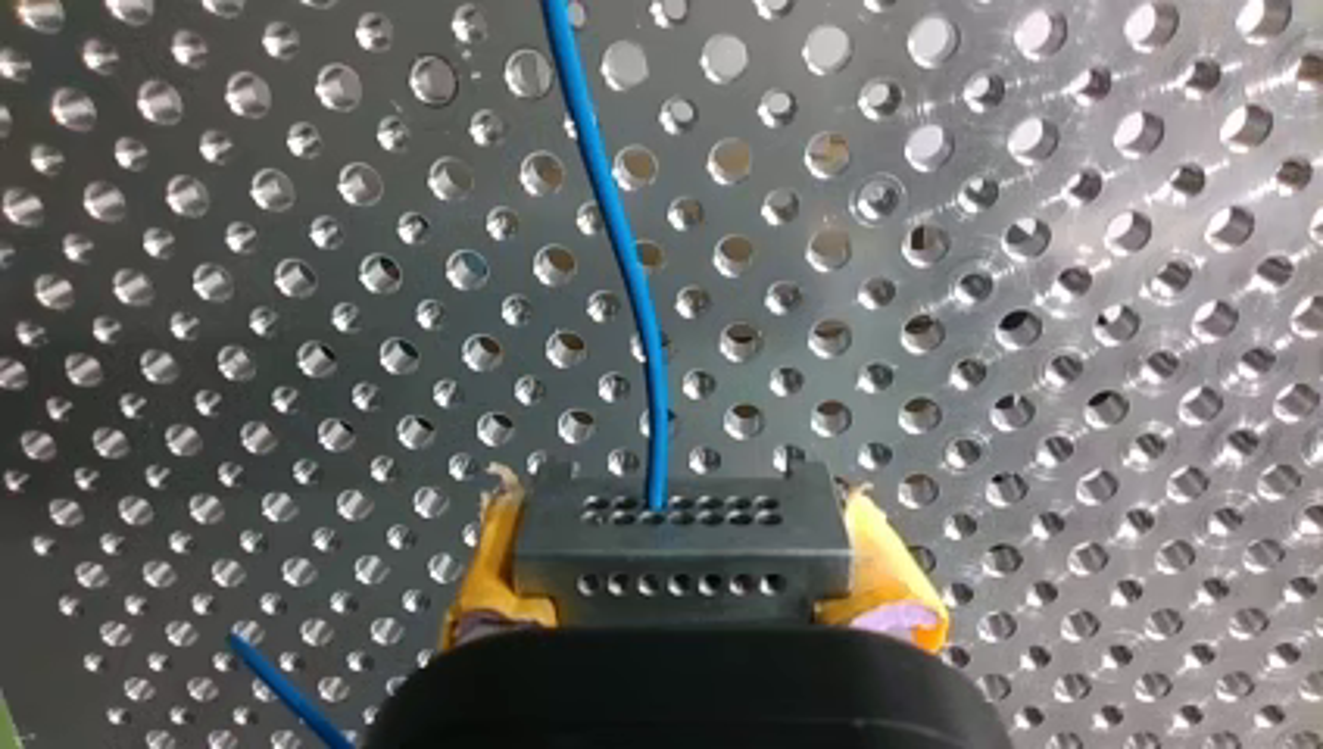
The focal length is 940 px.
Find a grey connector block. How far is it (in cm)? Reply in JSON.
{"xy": [728, 560], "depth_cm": 11.7}
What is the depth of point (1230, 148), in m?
0.186
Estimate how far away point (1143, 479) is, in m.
0.218
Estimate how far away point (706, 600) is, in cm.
11.9
